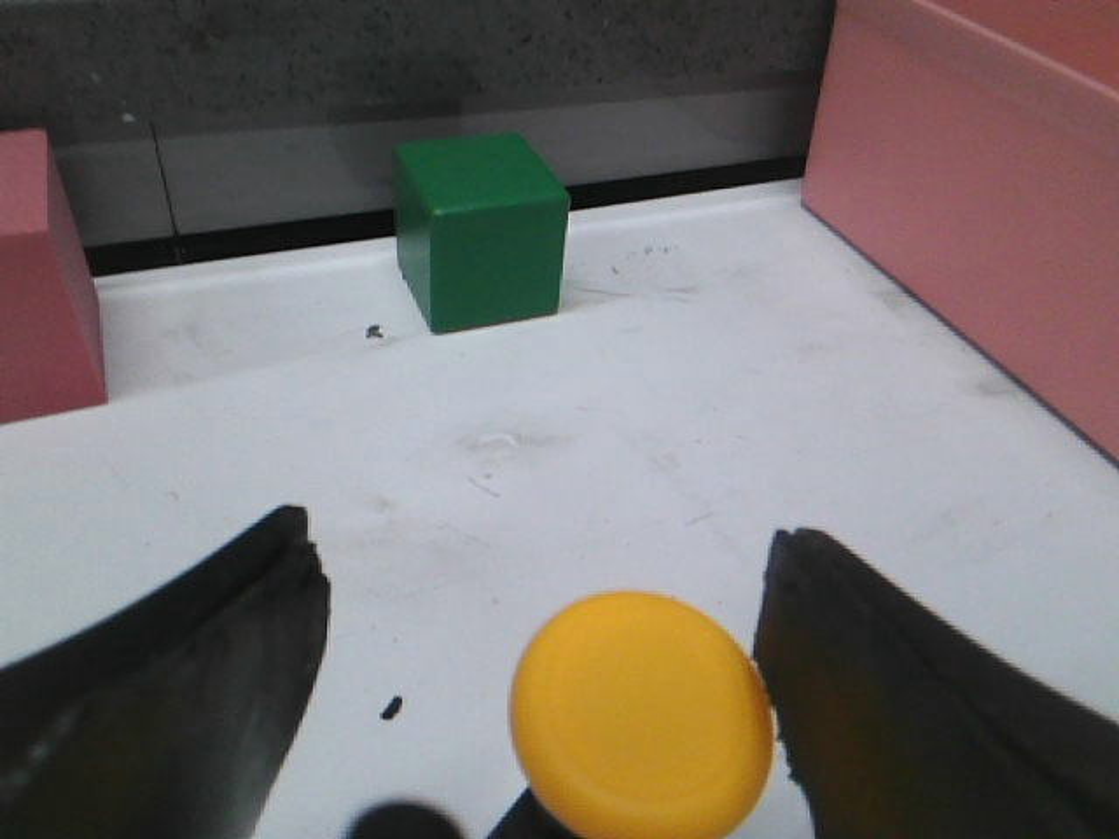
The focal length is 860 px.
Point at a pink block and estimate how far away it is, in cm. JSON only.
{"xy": [44, 282], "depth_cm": 22.8}
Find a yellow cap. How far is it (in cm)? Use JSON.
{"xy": [642, 736], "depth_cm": 11.8}
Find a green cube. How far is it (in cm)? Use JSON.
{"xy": [481, 229], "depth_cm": 28.0}
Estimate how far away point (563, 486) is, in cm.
25.3
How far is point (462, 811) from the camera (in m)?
0.180
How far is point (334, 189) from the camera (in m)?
0.326
